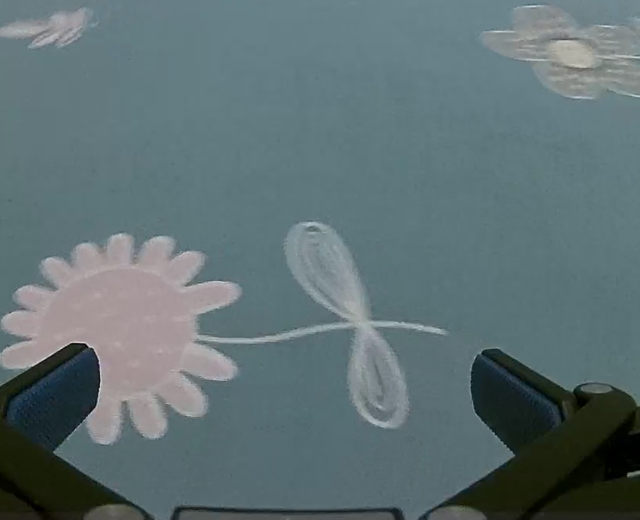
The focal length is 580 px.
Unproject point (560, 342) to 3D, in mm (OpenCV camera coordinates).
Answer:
(137, 48, 309)

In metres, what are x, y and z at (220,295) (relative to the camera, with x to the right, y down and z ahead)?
(-0.058, 0.021, 0.333)

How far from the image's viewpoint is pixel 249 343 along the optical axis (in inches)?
12.38

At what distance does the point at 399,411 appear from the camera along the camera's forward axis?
29.0cm

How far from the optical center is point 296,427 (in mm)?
286

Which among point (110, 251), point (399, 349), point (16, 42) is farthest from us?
point (16, 42)

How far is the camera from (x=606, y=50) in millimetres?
499

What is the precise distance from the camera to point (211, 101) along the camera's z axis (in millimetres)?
444

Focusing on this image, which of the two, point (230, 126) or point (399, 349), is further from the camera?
point (230, 126)

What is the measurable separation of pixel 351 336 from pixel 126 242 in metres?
0.155

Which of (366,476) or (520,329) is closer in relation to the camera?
(366,476)

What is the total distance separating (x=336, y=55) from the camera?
48.1 centimetres

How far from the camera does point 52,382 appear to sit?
0.350 ft

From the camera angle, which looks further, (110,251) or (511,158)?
(511,158)

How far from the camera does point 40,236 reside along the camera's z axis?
0.359 metres

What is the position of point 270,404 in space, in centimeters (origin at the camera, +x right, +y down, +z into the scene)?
(-2.5, 7.5, 29.4)

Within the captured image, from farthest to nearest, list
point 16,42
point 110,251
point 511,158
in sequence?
point 16,42, point 511,158, point 110,251

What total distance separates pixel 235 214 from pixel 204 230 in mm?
23

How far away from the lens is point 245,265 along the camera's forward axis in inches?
13.62

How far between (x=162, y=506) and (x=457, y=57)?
422 mm

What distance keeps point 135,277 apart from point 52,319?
0.189 ft

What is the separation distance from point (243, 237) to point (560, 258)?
0.200 meters

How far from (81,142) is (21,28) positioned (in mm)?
243
